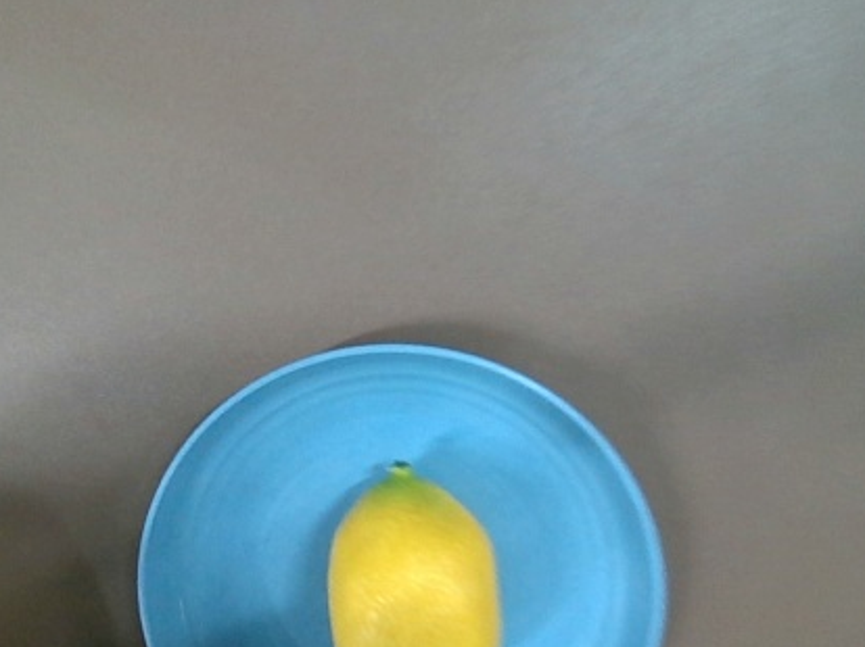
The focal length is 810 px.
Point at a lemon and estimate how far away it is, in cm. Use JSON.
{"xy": [416, 610], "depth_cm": 26.1}
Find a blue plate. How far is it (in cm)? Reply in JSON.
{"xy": [262, 483], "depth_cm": 31.2}
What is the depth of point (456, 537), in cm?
27.5
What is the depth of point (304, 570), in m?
0.32
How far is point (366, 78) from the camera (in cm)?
28.8
